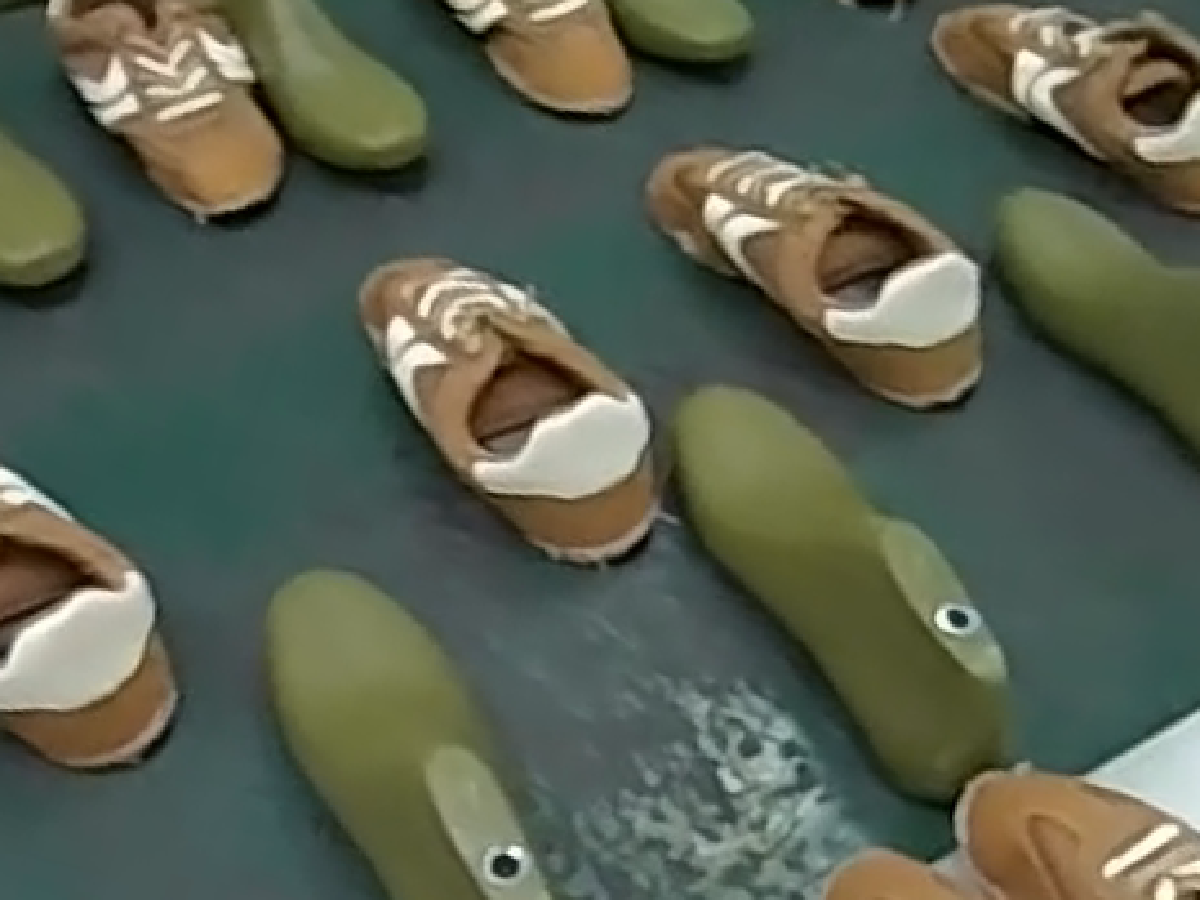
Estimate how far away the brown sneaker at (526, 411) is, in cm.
87.9
